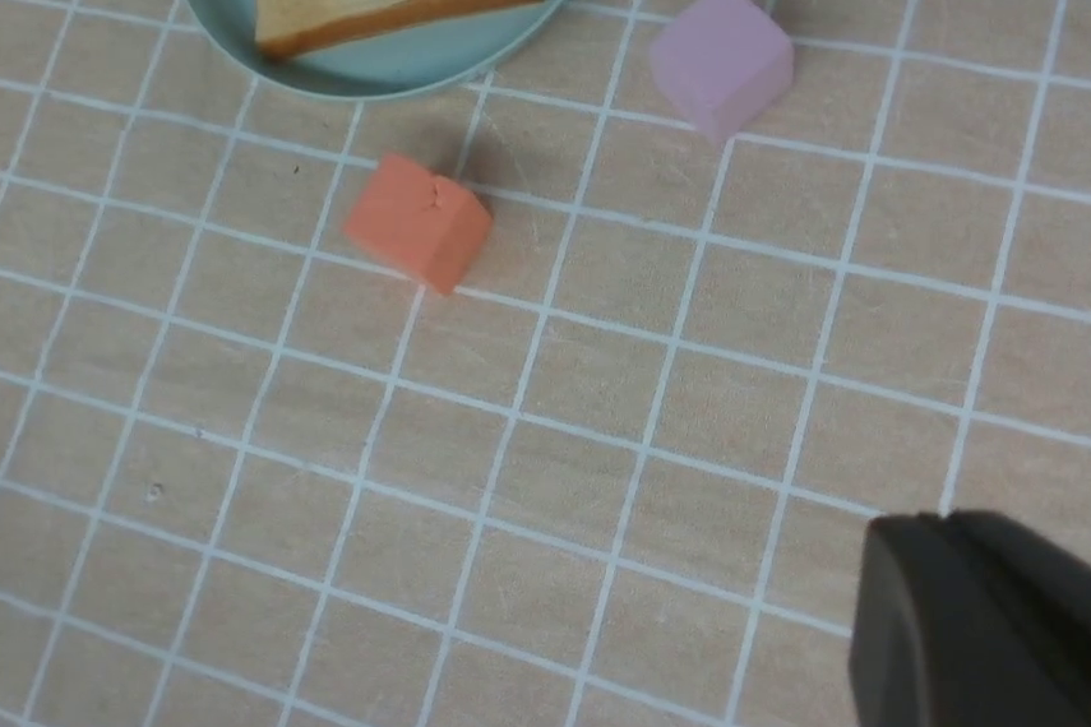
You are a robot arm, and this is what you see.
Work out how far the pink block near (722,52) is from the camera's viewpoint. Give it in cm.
39.0
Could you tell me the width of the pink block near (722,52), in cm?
4.2
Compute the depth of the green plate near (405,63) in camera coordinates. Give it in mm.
453
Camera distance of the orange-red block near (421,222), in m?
0.401
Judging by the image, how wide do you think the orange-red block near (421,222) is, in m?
0.048
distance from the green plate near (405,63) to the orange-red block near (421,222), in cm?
8.5
